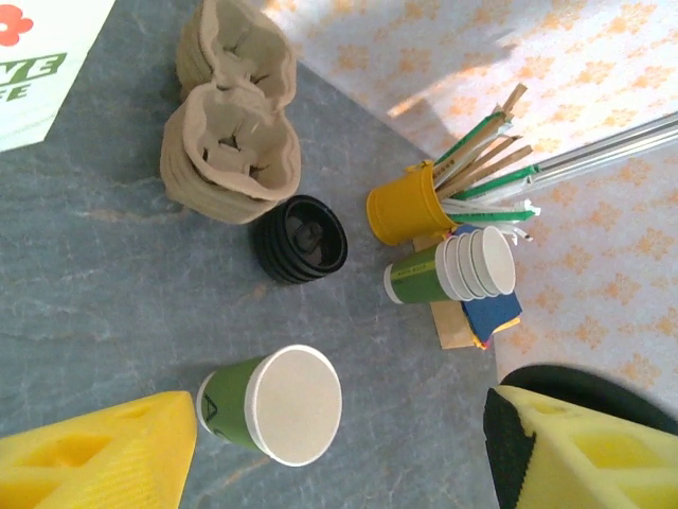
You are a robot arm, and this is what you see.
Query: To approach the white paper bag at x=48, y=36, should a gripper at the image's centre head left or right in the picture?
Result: left
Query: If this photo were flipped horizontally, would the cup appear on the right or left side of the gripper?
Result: right
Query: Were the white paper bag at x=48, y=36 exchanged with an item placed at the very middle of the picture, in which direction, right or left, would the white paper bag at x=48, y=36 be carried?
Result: right
